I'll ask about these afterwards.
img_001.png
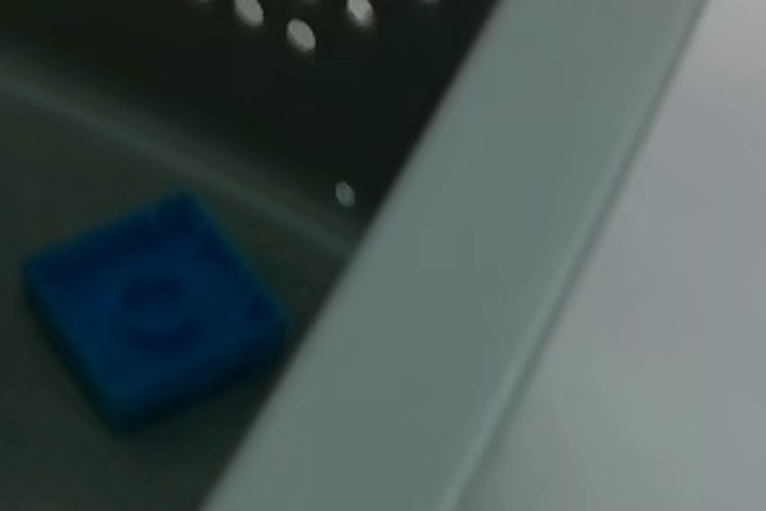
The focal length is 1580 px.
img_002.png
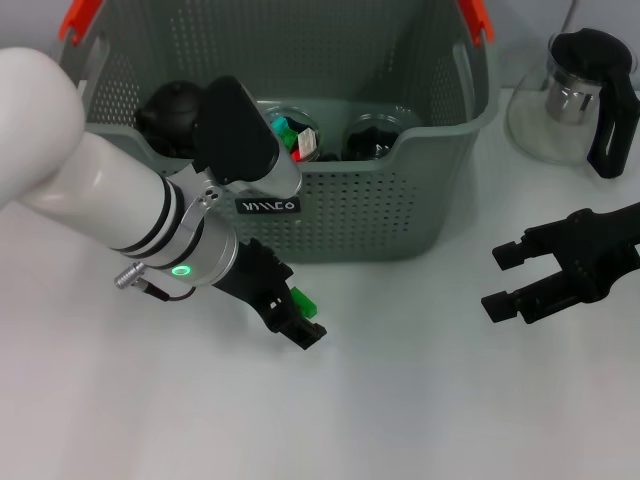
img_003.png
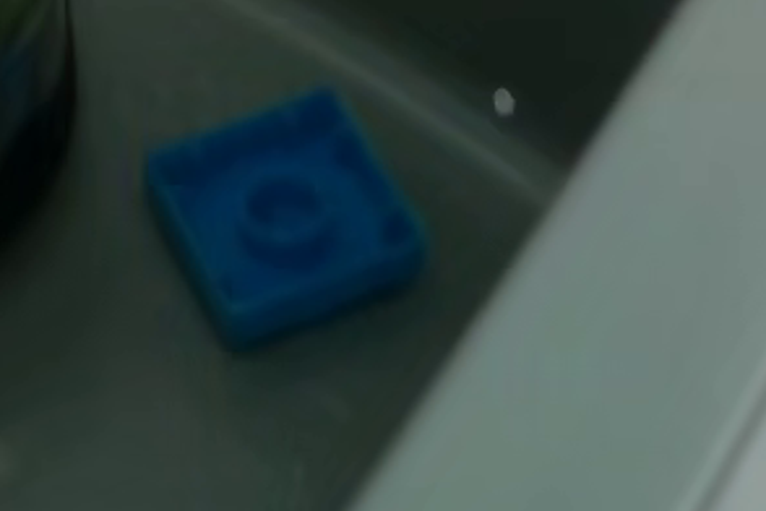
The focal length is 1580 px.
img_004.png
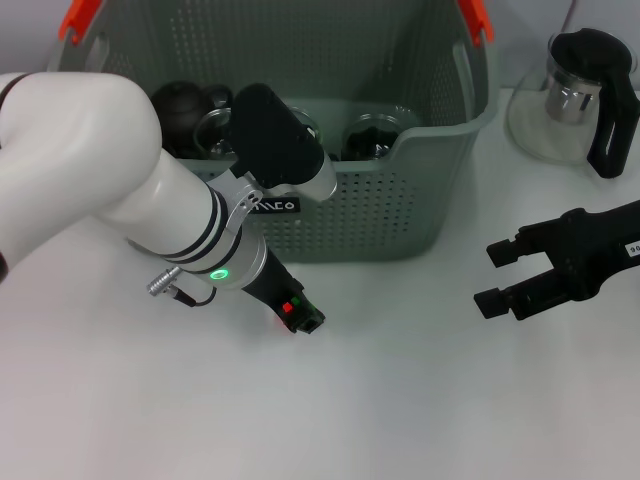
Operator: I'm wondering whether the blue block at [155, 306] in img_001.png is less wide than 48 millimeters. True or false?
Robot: true
